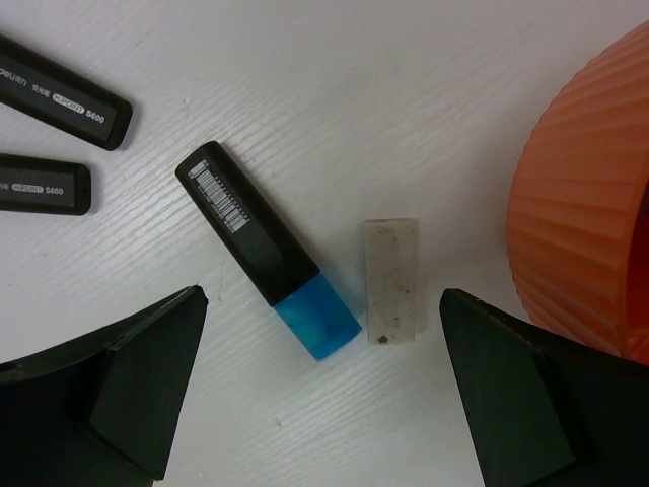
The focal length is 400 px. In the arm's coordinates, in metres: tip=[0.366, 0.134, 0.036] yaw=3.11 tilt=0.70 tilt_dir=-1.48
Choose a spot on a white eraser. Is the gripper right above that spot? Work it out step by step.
White eraser: pixel (390, 238)
Where the gripper would land: (326, 282)
Offset right in the image ≈ 0.026 m
Offset up in the image ≈ 0.019 m
Image right, in the arm's axes = (cos(yaw), sin(yaw)) = (cos(3.11), sin(3.11)) = (-1.000, 0.032)
Image up, in the arm's axes = (-sin(yaw), cos(yaw)) = (-0.032, -1.000)
Move = offset right * image right + offset up * image up = 0.026 * (-1.000, 0.032) + 0.019 * (-0.032, -1.000) = (-0.027, -0.018) m
New position = tip + move = (0.366, 0.134) + (-0.027, -0.018) = (0.339, 0.116) m
Distance to move = sqrt((-0.027)^2 + (-0.018)^2) = 0.032 m
Lined up (within 0.02 m)? 0.032 >= 0.02, so no
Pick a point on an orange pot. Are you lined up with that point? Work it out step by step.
Orange pot: pixel (578, 227)
Where the gripper would land: (326, 282)
Offset right in the image ≈ 0.069 m
Offset up in the image ≈ 0.032 m
Image right, in the arm's axes = (cos(yaw), sin(yaw)) = (cos(3.11), sin(3.11)) = (-1.000, 0.032)
Image up, in the arm's axes = (-sin(yaw), cos(yaw)) = (-0.032, -1.000)
Move = offset right * image right + offset up * image up = 0.069 * (-1.000, 0.032) + 0.032 * (-0.032, -1.000) = (-0.070, -0.030) m
New position = tip + move = (0.366, 0.134) + (-0.070, -0.030) = (0.296, 0.104) m
Distance to move = sqrt((-0.070)^2 + (-0.030)^2) = 0.076 m
Lined up (within 0.02 m)? 0.076 >= 0.02, so no
